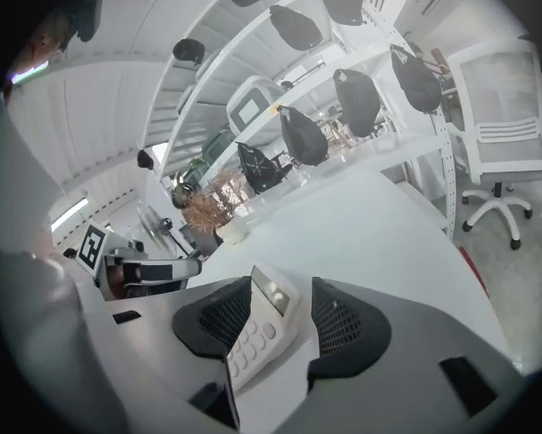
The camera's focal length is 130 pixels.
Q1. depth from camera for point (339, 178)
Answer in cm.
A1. 51.0 cm

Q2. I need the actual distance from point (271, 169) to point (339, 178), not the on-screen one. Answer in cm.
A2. 31.3 cm

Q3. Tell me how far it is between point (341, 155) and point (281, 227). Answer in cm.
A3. 82.3 cm

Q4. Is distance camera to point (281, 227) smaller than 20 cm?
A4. No

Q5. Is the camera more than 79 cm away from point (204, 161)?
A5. Yes

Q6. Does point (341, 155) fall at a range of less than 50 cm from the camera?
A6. No

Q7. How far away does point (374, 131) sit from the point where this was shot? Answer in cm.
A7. 37.1 cm

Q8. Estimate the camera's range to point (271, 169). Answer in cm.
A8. 63.4 cm

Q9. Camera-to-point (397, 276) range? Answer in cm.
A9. 9.6 cm

